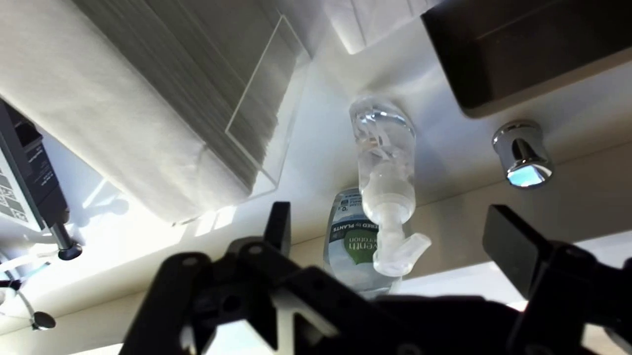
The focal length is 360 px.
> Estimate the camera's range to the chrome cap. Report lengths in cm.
34.3 cm
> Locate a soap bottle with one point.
[353, 246]
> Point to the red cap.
no red cap in view
